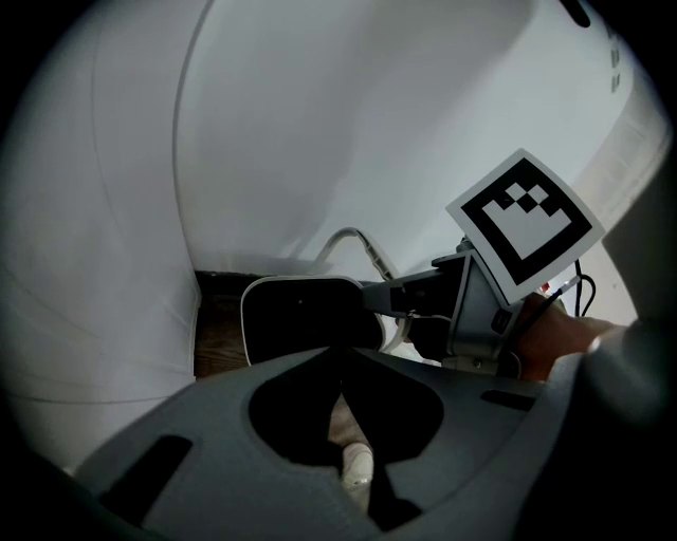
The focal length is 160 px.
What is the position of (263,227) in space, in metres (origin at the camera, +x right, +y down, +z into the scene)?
(-0.124, -0.071, 0.248)

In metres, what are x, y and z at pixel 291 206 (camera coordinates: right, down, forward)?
(-0.072, -0.097, 0.229)

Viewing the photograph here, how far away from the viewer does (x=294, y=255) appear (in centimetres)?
32.5

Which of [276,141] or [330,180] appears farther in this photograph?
[330,180]

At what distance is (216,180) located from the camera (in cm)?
15.9

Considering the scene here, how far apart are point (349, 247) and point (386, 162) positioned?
0.622 ft

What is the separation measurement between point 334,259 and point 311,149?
0.790ft

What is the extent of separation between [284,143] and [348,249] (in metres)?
0.24

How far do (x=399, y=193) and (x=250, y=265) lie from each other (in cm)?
32.5

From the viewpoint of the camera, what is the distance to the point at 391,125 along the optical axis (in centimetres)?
15.6

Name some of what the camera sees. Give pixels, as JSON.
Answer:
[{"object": "container", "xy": [303, 321]}]

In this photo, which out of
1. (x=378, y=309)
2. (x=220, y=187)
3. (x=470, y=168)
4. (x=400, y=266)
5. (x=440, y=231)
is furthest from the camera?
(x=400, y=266)

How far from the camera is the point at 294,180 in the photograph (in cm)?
19.5

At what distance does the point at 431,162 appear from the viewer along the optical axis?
20.7cm

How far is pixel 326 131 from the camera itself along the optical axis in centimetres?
15.2

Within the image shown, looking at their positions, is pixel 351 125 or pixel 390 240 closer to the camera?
pixel 351 125

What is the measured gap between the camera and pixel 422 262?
1.619 ft

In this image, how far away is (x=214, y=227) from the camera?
21.4 centimetres
